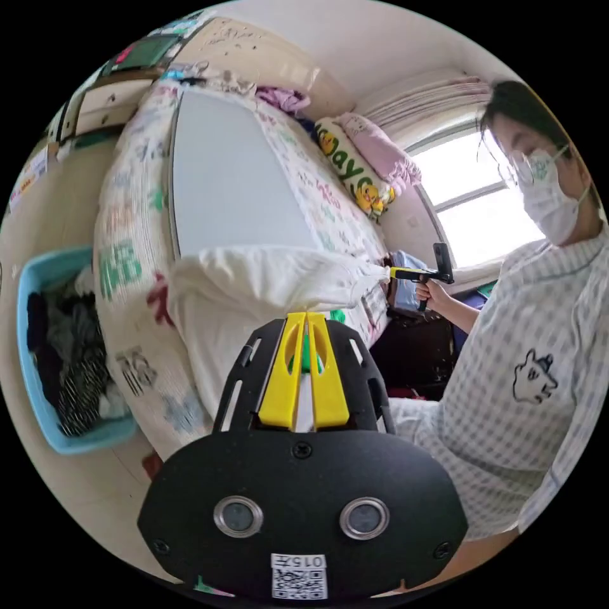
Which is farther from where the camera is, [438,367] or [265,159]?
[438,367]

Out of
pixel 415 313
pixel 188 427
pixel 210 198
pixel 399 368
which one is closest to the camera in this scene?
pixel 188 427

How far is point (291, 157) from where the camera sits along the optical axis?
2.420ft

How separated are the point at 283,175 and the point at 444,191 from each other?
6.034 ft

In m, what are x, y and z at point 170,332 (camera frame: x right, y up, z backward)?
(-0.231, -0.037, -0.251)

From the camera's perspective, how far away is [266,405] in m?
0.065

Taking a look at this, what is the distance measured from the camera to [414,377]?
121.8 cm

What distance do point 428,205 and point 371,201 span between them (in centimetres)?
75.7

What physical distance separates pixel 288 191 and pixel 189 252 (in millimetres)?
475

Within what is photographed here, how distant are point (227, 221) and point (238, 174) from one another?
215mm

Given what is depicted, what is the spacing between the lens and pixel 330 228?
29.99 inches

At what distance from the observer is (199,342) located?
272 mm

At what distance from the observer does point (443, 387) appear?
1.008 metres

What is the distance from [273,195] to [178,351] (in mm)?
533

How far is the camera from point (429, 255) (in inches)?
56.72

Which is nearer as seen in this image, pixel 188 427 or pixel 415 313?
pixel 188 427

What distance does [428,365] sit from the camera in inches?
45.54

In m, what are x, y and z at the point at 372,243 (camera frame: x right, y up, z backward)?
(0.482, 0.490, -1.200)

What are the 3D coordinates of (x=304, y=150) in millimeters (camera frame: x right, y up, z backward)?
(-10, 1072, -904)

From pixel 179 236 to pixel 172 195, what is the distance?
0.402 ft

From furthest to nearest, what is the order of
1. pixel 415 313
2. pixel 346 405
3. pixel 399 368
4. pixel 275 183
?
pixel 399 368
pixel 415 313
pixel 275 183
pixel 346 405

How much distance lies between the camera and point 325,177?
960 mm

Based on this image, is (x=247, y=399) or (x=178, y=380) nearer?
(x=247, y=399)
